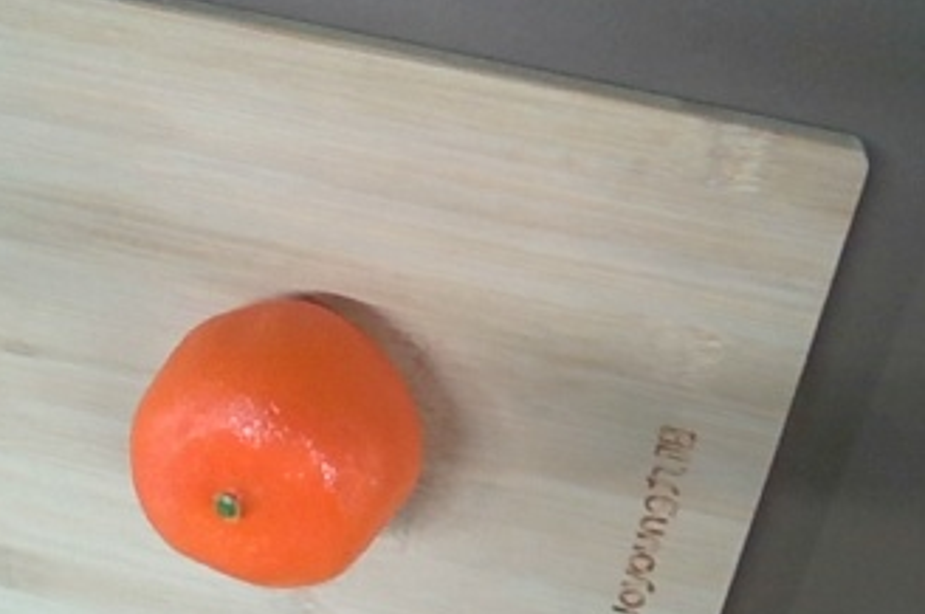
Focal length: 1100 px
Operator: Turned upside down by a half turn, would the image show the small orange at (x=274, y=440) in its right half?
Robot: yes
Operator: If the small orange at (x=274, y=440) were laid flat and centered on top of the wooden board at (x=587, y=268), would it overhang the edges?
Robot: no
